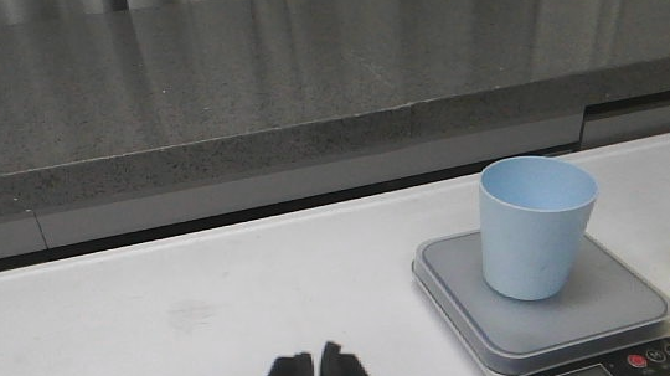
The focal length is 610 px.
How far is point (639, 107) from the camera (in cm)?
70.9
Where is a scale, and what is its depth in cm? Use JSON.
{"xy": [593, 359], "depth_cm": 40.8}
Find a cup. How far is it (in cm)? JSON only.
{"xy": [522, 210], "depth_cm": 38.4}
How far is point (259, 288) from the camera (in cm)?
53.2
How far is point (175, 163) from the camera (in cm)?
56.7
